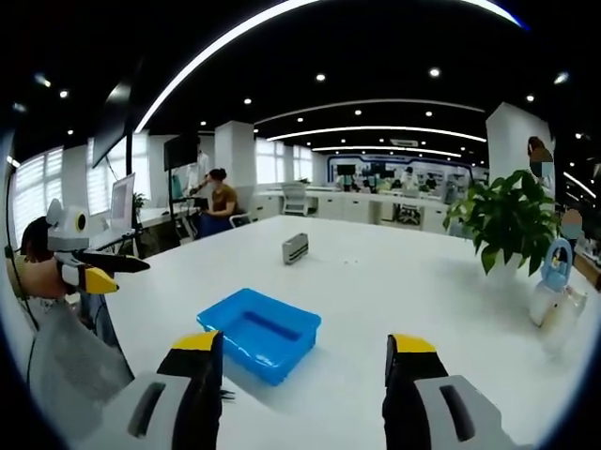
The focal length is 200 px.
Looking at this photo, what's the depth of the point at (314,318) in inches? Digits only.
11.0
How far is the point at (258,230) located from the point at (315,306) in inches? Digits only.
26.1
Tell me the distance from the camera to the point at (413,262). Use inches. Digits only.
22.4
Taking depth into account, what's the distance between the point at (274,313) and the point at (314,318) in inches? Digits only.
3.0
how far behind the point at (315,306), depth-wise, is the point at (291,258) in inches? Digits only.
7.5
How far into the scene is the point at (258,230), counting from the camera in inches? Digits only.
38.5
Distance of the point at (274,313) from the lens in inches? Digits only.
12.5
